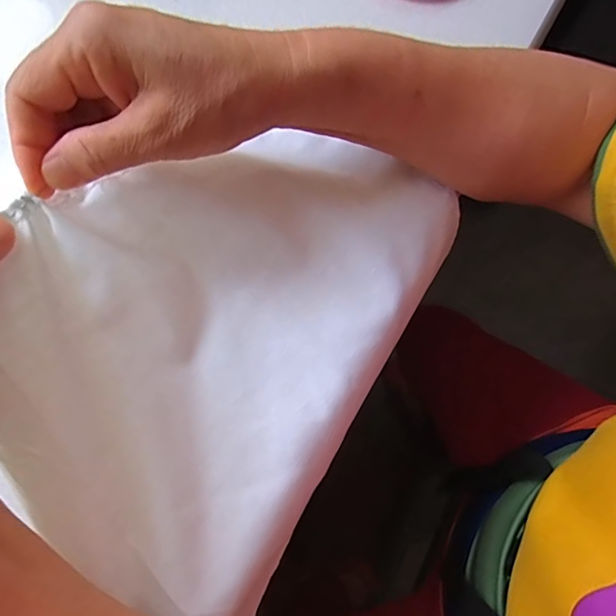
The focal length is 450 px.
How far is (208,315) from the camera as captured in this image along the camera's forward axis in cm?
25.3

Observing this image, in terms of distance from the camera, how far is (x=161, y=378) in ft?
0.770

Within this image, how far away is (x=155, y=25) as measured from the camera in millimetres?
195

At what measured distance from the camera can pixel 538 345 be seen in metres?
1.306

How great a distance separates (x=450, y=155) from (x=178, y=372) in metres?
0.196

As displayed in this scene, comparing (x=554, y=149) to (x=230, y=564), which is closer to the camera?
(x=230, y=564)

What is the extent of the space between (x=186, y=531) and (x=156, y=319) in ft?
0.364

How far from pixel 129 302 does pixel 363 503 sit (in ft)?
2.424

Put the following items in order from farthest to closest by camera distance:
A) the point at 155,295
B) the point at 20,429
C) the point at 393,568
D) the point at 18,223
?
the point at 393,568 → the point at 155,295 → the point at 18,223 → the point at 20,429

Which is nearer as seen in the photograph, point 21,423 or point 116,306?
point 21,423

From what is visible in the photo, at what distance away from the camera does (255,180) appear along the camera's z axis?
26.8 centimetres

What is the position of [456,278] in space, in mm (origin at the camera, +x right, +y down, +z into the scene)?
(418, -79, 1280)

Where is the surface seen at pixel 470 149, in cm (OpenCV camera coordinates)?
(9.1, -8.8, 26.3)

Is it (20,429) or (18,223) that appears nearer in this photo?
(20,429)

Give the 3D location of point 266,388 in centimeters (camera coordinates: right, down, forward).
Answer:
(-2.4, 4.6, 24.8)

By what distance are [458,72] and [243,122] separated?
117 millimetres

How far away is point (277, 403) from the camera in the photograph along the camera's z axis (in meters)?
0.246

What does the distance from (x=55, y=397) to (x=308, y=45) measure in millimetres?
197

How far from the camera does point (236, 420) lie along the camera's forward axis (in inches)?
9.44

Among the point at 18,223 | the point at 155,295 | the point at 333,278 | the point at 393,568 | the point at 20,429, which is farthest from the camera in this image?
the point at 393,568

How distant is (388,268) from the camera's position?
27.3cm

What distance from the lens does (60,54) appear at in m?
0.188

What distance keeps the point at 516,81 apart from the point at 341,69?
10.4 cm
